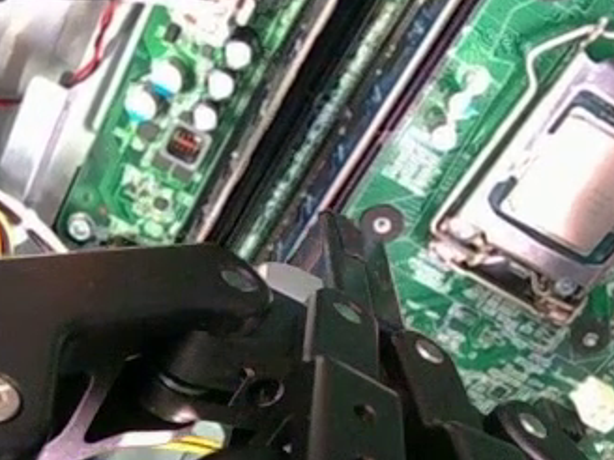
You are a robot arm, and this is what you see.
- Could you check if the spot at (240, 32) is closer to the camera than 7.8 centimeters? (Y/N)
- N
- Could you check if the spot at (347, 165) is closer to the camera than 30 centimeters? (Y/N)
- Y
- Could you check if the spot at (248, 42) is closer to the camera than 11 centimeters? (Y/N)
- N
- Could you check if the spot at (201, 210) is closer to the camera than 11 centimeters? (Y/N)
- N
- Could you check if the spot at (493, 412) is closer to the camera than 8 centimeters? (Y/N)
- N
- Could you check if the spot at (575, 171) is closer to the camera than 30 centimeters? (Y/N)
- Y
